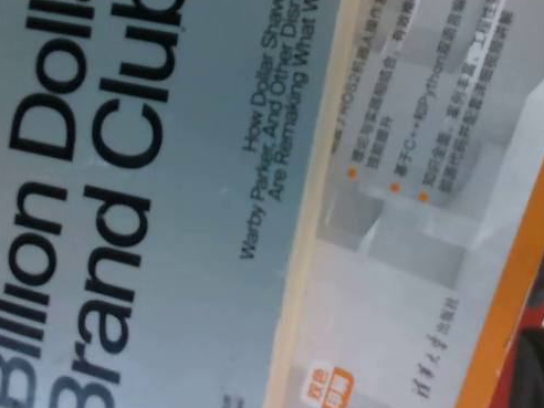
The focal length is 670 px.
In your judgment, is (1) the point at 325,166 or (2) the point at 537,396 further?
(1) the point at 325,166

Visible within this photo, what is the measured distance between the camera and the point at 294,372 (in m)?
0.212

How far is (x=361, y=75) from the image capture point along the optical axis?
20.3 cm

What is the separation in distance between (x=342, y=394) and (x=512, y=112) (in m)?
0.099

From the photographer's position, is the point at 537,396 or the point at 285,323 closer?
the point at 537,396

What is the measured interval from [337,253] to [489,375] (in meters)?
0.056

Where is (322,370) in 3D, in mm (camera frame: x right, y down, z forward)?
(16, 52, 209)

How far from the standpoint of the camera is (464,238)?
0.641 ft

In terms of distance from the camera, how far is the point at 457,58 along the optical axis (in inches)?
7.67

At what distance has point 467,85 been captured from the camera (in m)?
0.194

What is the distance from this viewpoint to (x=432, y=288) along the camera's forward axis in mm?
199

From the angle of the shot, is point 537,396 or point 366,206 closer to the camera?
point 537,396

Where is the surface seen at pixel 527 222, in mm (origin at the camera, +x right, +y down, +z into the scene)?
(73, 5, 190)

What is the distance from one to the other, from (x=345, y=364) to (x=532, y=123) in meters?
0.091

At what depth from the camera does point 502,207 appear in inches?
7.57

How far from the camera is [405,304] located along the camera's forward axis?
0.201 m

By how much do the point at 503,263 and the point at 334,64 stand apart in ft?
0.249

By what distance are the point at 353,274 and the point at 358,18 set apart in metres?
0.078

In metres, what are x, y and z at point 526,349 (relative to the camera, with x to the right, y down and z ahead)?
(0.042, 0.024, 0.110)

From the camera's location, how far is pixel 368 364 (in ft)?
0.672

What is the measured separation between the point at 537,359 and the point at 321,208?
0.363ft
